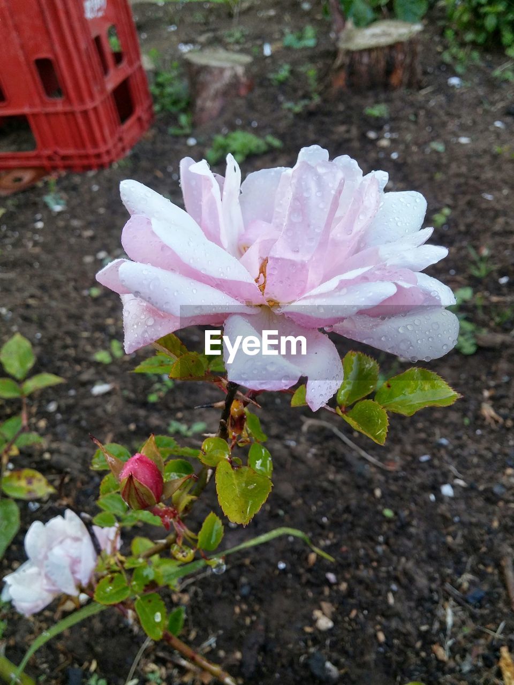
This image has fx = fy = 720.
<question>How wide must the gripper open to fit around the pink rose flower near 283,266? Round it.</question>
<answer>8 centimetres</answer>
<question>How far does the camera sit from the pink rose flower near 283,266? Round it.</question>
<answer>18 centimetres</answer>
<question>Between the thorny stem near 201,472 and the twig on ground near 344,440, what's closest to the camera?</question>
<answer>The thorny stem</answer>
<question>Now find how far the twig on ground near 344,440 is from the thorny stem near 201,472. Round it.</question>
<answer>17 centimetres</answer>
